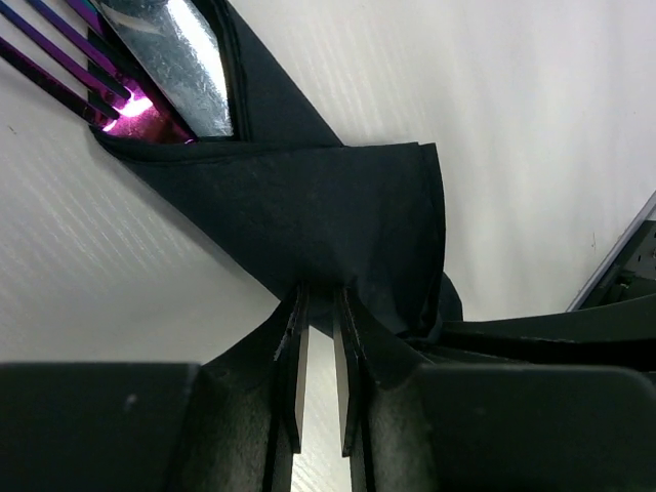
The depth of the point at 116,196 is 4.8 inches.
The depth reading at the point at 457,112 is 8.2 inches.
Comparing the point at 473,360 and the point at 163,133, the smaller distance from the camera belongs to the point at 163,133.
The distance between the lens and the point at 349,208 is 6.4 inches.
